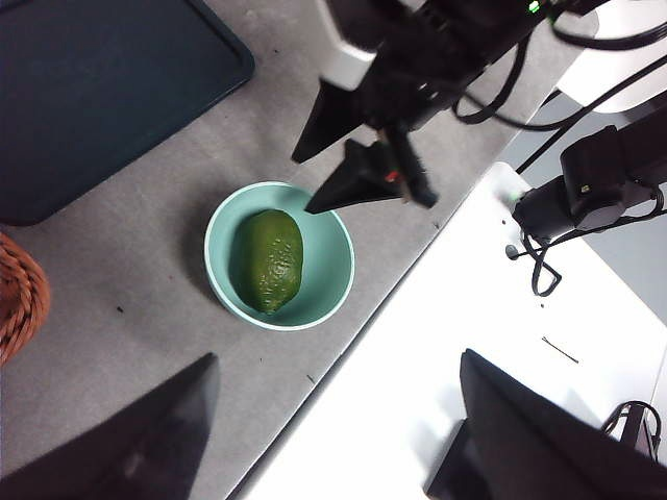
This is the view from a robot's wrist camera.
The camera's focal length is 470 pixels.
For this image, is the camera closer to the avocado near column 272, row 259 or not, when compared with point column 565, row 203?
Yes.
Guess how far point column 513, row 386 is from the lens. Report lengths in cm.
9.8 cm.
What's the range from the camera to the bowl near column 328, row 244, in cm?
40.8 cm.
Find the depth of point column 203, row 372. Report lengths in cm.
10.9 cm.
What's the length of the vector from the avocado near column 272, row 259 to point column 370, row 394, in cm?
15.4 cm.
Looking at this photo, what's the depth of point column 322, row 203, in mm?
352 mm.
